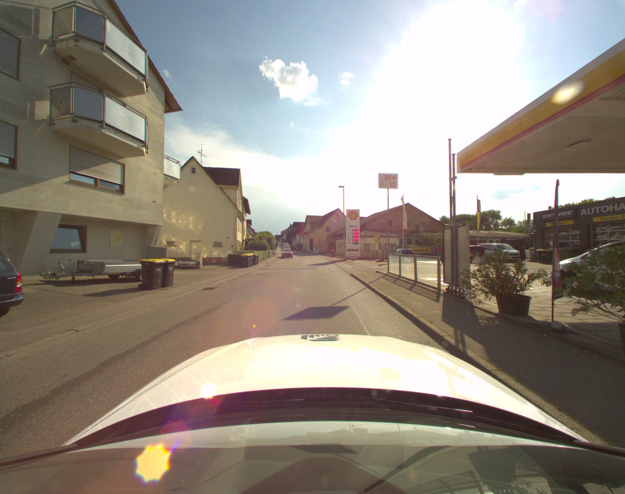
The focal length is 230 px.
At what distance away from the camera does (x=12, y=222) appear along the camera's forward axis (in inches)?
313

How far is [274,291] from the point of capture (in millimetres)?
8357

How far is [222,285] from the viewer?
32.6 feet

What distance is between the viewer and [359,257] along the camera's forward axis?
2923 centimetres

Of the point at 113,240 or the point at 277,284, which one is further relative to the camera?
the point at 113,240

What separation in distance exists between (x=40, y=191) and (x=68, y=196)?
766 mm

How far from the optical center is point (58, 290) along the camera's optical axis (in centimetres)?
749

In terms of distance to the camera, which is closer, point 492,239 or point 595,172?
point 595,172

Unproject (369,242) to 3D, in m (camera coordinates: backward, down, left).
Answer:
(-35.77, -0.45, -7.98)

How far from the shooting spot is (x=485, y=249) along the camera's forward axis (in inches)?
949

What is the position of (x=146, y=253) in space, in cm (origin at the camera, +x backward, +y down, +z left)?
(-1180, 39, 861)

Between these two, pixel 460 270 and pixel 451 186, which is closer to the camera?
pixel 460 270

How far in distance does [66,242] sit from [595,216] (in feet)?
116

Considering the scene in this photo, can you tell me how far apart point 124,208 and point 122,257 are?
2.57 metres

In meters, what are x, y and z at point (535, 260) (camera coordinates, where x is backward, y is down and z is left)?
(-24.74, 1.51, -23.13)

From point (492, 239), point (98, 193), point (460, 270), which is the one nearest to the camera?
point (460, 270)

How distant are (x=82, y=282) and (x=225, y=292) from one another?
583cm

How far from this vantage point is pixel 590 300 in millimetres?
2854

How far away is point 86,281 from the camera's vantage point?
373 inches

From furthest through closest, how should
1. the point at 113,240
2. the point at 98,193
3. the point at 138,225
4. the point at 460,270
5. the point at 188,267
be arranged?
the point at 188,267 → the point at 138,225 → the point at 113,240 → the point at 98,193 → the point at 460,270

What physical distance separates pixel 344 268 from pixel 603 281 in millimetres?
13996

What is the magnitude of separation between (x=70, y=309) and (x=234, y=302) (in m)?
3.79

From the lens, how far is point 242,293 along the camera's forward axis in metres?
8.14
